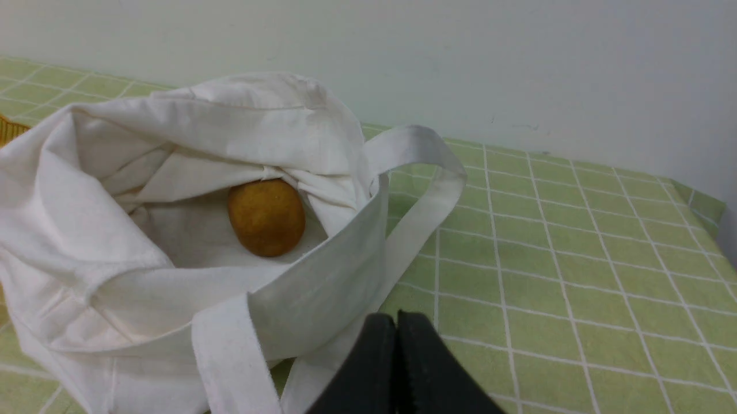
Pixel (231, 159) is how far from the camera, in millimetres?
363 mm
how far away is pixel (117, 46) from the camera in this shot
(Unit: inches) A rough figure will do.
22 in
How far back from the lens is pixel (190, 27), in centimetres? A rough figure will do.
54 cm
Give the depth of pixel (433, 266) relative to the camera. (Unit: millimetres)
390 mm
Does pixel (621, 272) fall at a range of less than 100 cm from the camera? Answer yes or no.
yes
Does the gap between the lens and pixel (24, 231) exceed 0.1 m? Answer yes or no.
yes
